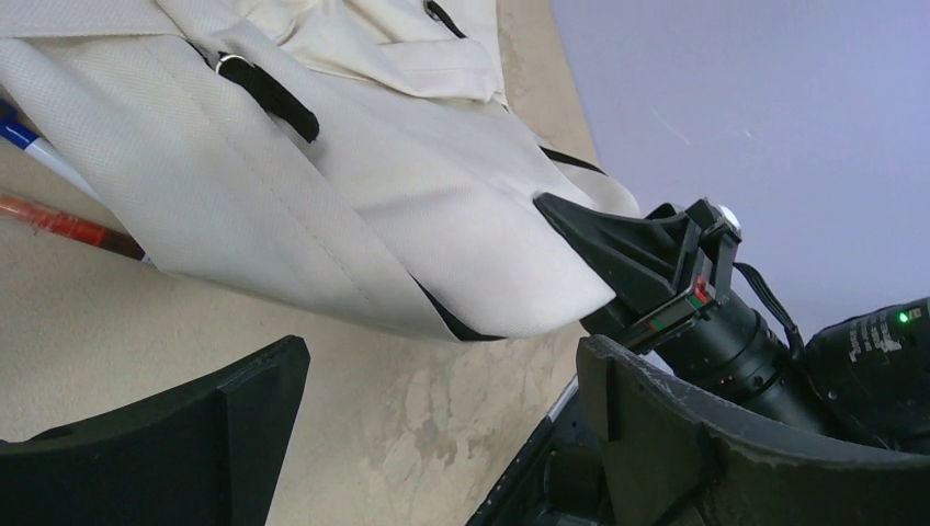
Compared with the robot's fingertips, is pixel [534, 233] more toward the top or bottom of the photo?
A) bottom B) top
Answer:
B
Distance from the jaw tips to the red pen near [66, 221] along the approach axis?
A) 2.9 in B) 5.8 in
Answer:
A
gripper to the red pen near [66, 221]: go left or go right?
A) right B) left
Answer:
B
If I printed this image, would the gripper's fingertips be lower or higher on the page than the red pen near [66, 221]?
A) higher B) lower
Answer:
B
